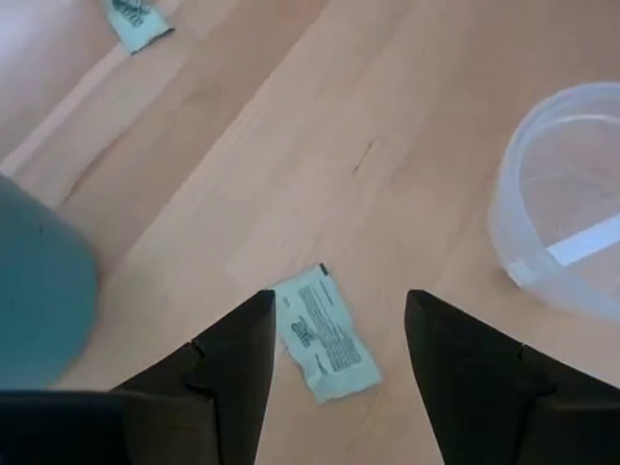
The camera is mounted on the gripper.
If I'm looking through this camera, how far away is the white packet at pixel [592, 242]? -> Close to 8.6 inches.
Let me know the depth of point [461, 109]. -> Close to 10.0 inches.
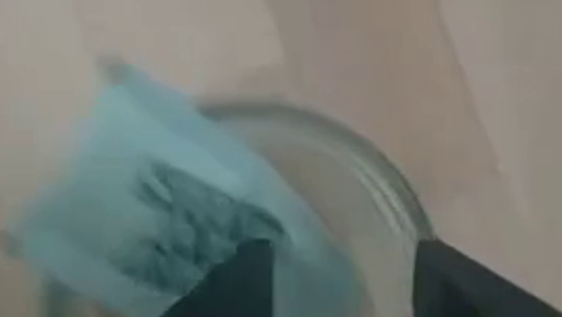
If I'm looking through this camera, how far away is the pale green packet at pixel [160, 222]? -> Close to 4.8 inches.
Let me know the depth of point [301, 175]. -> Close to 6.7 inches.
